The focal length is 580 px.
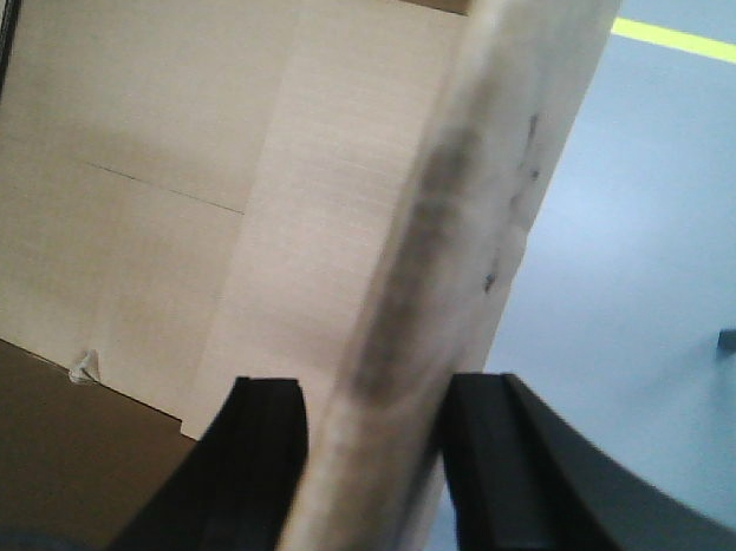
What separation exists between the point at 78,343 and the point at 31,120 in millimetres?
150

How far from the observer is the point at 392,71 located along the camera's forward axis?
0.313 meters

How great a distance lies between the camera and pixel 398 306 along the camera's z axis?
8.1 centimetres

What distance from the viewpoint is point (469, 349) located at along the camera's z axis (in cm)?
13.8

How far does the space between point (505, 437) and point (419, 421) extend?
13 millimetres

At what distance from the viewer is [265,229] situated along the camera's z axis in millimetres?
337

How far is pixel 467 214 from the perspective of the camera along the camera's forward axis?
8.6cm

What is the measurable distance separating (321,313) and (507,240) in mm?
195

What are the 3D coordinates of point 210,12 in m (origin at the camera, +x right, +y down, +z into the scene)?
(-0.094, -0.159, 0.347)

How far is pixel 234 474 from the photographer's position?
0.275 ft

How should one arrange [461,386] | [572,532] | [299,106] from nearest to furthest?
1. [572,532]
2. [461,386]
3. [299,106]

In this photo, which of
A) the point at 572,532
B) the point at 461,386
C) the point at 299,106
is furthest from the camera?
the point at 299,106

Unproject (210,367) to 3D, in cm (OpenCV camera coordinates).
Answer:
(-9.3, 5.5, 35.0)

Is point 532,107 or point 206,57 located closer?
point 532,107

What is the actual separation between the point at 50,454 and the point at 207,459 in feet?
0.858

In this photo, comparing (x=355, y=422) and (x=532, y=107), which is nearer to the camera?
(x=355, y=422)

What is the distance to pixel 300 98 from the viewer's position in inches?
12.89

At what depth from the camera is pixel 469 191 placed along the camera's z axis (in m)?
0.085

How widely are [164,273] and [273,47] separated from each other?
0.491ft

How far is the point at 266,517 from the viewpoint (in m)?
0.076

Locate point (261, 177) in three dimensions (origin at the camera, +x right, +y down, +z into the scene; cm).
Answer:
(-6.1, -5.7, 33.5)

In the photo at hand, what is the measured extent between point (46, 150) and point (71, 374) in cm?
14.6

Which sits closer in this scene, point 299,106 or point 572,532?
point 572,532
